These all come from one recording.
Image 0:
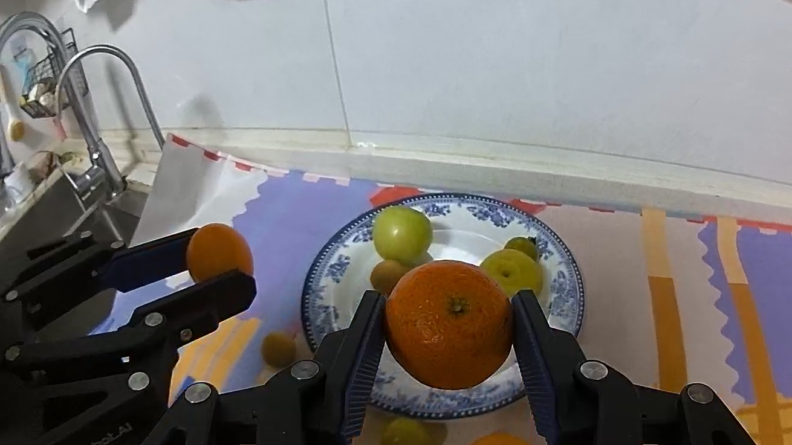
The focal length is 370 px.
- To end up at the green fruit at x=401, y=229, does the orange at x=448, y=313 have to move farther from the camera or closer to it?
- Farther.
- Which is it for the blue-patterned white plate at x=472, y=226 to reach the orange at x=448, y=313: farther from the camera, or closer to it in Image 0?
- Closer.
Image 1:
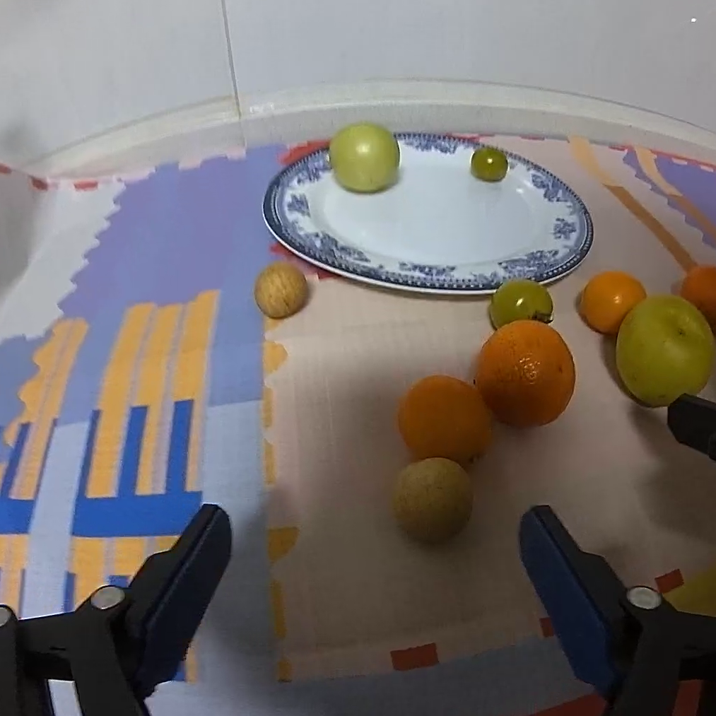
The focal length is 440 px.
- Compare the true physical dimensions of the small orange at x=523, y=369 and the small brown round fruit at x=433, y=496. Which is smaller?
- The small brown round fruit.
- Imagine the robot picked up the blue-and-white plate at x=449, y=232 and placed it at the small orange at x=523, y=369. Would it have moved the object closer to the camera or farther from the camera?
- Closer.
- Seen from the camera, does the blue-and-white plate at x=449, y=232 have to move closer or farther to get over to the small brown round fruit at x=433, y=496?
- Closer.
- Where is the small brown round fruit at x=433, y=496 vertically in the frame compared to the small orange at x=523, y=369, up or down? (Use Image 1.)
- Down.
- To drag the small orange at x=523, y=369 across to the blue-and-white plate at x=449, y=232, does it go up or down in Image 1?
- Up.
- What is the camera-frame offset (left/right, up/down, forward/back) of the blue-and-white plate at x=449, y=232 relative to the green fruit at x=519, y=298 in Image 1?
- Left by 19 mm; up by 57 mm; forward by 68 mm.
